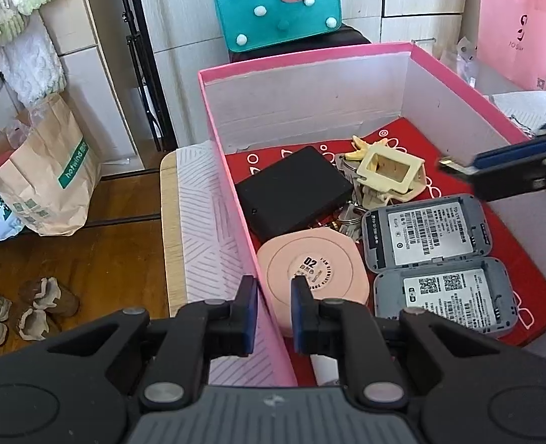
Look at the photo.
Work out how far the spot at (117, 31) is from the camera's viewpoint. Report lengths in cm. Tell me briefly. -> Around 104.9 centimeters.
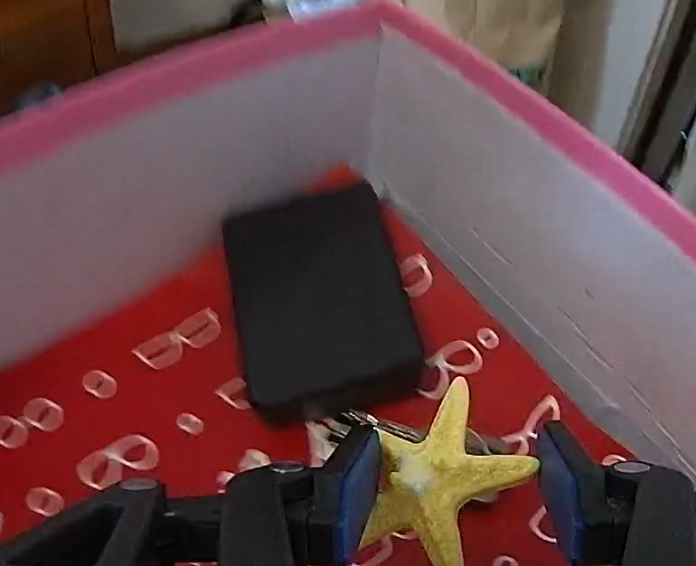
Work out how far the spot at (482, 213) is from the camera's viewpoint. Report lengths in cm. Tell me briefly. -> Around 24.6 centimeters.
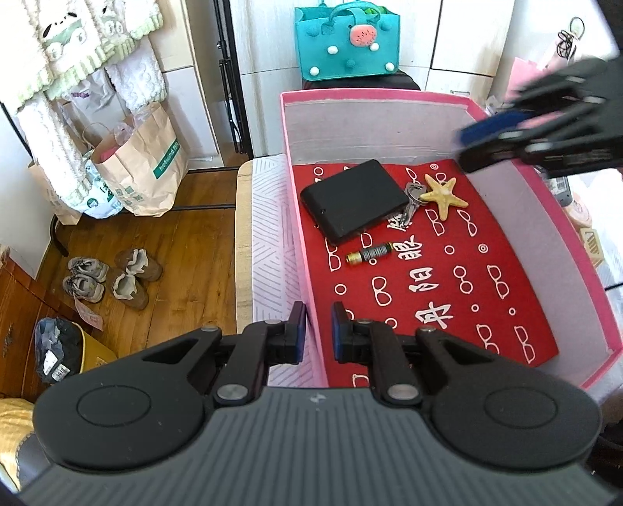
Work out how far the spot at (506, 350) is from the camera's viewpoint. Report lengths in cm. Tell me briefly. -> Around 18.7 centimeters.
